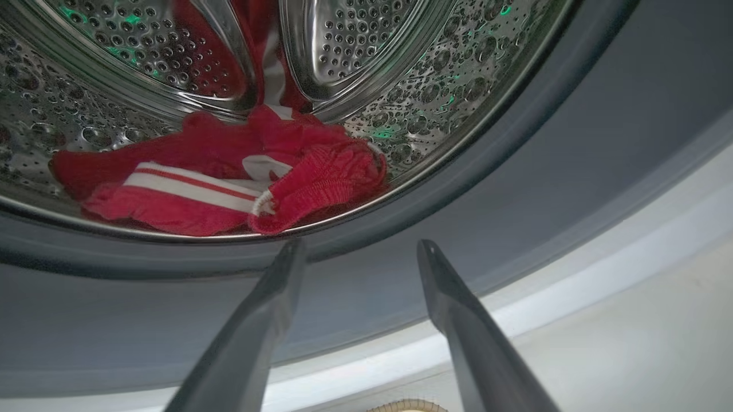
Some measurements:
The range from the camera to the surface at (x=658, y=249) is 0.131 m.
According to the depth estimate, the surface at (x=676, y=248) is 0.127 m from the camera.
